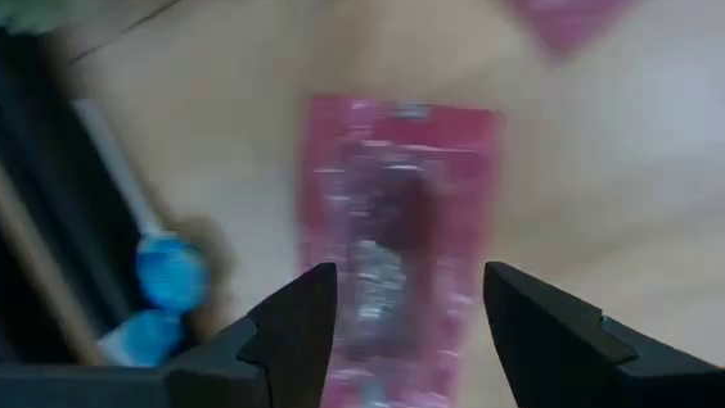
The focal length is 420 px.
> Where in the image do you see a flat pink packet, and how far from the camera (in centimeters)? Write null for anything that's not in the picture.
(395, 253), 13.4 centimetres
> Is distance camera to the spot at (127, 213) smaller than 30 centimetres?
Yes
